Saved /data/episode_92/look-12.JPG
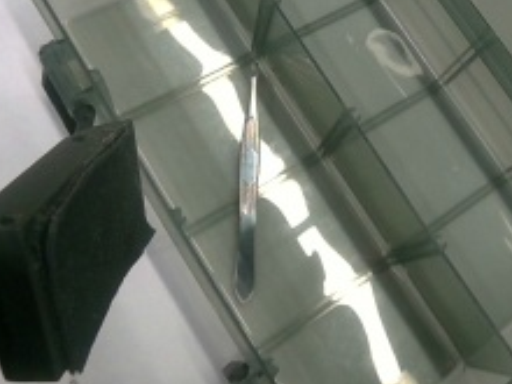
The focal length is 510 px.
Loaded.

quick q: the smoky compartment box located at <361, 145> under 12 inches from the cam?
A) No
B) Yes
B)
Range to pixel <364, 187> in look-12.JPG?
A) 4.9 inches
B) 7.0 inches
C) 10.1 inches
B)
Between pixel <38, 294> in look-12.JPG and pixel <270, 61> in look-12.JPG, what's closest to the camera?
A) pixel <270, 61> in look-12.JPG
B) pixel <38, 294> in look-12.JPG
B)
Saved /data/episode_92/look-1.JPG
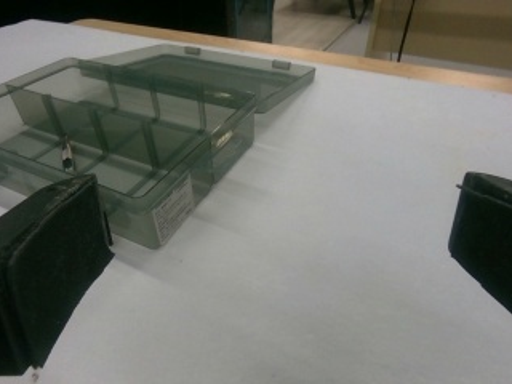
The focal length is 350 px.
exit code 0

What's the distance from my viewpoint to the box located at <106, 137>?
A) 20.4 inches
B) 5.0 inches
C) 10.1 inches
C)
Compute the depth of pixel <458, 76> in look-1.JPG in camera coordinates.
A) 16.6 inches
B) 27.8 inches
A)
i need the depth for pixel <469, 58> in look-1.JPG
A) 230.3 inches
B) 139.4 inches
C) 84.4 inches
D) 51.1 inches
D)
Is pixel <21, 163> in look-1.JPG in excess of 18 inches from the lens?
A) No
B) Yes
A)
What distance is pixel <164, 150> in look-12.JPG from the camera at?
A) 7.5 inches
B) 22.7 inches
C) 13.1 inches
A)
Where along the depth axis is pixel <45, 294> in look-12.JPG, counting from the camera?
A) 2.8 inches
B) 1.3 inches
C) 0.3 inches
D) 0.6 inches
A)
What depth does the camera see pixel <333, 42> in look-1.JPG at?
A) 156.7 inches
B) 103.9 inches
B)
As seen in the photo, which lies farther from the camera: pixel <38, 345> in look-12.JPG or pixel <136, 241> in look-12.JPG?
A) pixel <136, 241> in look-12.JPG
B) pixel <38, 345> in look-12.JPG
A)
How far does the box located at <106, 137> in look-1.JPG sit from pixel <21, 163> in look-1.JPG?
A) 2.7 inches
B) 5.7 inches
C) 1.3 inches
A)
